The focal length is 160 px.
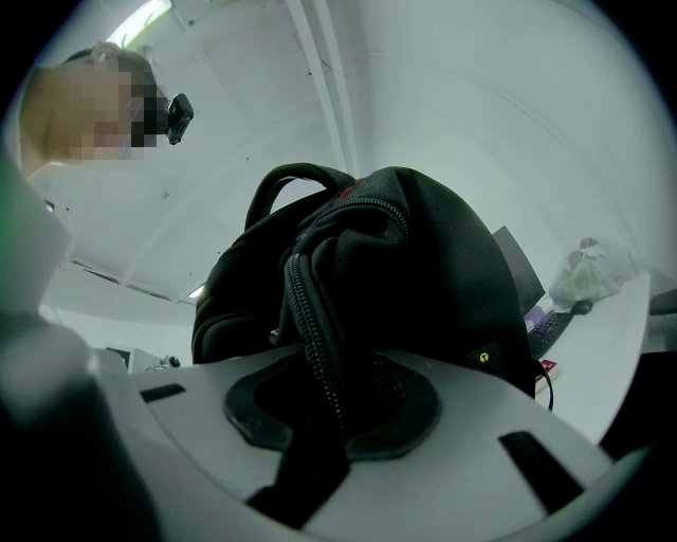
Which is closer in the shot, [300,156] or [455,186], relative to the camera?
[455,186]

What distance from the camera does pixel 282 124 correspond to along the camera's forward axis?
1477mm

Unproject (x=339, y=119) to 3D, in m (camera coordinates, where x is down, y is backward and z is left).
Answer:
(-1.508, -1.270, 0.004)

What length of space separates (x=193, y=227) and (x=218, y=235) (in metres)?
0.49

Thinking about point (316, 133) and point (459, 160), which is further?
point (316, 133)

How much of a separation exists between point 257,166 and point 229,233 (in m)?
1.43

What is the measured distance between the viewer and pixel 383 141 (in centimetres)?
141.4

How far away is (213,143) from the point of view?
1297mm

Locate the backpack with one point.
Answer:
(414, 264)

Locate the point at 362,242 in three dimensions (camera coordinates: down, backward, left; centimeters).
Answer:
(-1.5, -9.3, -1.3)

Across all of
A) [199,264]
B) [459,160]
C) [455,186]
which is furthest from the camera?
[199,264]

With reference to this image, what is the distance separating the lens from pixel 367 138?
1654 millimetres

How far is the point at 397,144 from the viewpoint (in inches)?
49.12

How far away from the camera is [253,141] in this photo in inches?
59.53

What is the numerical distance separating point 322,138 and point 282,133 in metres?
0.53

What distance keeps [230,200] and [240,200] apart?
6.52 inches

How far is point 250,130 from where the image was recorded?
138.6 centimetres

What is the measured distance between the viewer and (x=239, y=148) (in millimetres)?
1513
